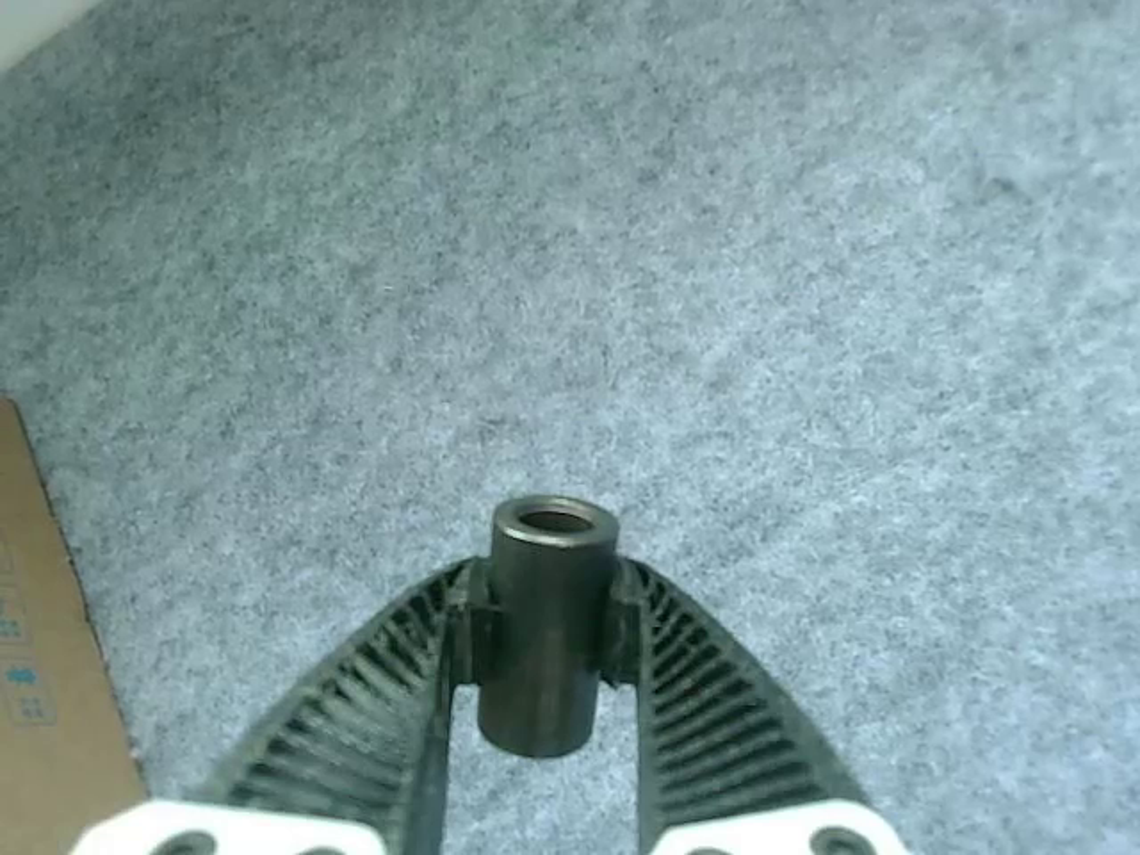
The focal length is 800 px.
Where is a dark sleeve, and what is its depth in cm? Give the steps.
Position in the image: (547, 643)
Edges: (486, 618), (606, 635)
Span in the image = √((606 - 486)² + (635 - 618)²) = 121 px
Physical span ≈ 1.8 cm
Distance = focal length × physical span / span in the image = 800 × 1.8 / 121 = 11.9 cm
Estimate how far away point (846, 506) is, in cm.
18.1
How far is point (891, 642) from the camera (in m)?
0.171
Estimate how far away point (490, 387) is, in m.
0.216
